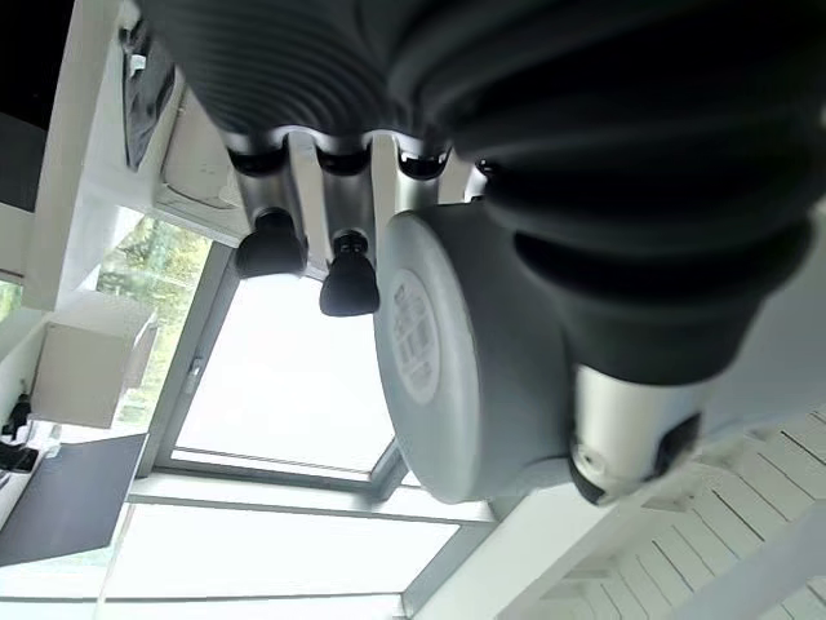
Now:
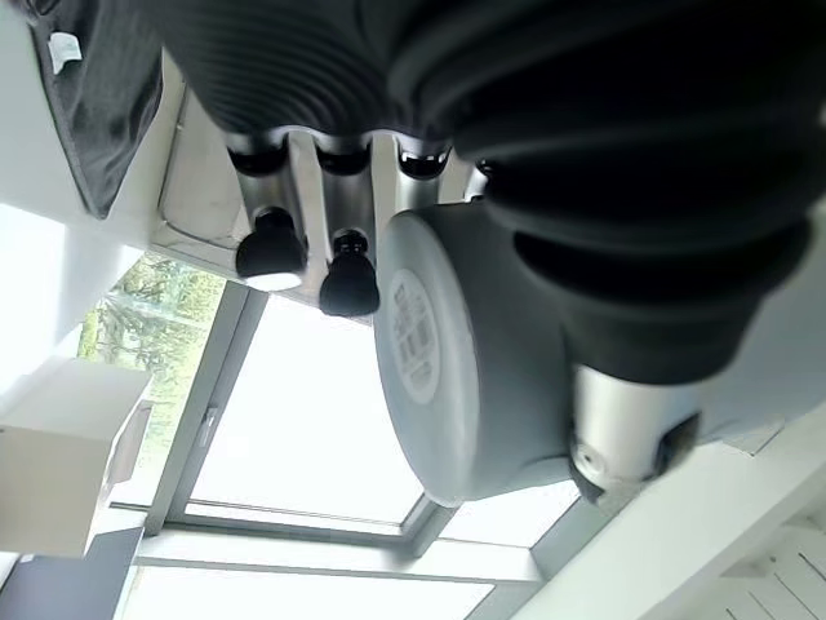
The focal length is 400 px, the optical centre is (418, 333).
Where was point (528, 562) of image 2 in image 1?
[483, 505]
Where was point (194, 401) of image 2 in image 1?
[181, 352]
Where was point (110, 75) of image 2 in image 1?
[151, 75]
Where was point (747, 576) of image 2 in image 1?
[669, 512]
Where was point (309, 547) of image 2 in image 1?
[285, 489]
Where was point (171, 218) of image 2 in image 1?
[170, 182]
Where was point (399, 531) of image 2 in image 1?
[368, 478]
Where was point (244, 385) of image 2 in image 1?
[225, 340]
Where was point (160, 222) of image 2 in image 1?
[162, 185]
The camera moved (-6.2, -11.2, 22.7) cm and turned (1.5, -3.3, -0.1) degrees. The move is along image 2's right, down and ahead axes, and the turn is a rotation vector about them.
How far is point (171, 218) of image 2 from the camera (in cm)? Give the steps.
Same point in image 1: (170, 182)
Lens distortion: small
With the camera's turn undone = (170, 182) rotated by (-1.5, 3.3, 0.1) degrees = (203, 198)
Disparity in x = 203 - 171 = 32 px
Pixels from centre = 203 - 418 = -215 px
Depth = (focal length × move right - pixels from centre × move ahead) / disparity = (400 × (-6.2) - (-215) × 22.7) / 32 = (-2480 - (-4880.5)) / 32 = 2400.5 / 32 = 75.0 cm
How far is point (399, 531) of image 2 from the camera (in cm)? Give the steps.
Same point in image 1: (368, 478)
Lens distortion: small
With the camera's turn undone = (368, 478) rotated by (-1.5, 3.3, 0.1) degrees = (391, 489)
Disparity in y = 489 - 531 = -42 px
Pixels from centre = 489 - 333 = 156 px
Depth = (focal length × move down - pixels from centre × move ahead) / disparity = (400 × (-11.2) - 156 × 22.7) / (-42) = (-4480 - 3541.2) / (-42) = -8021.2 / (-42) = 191.0 cm
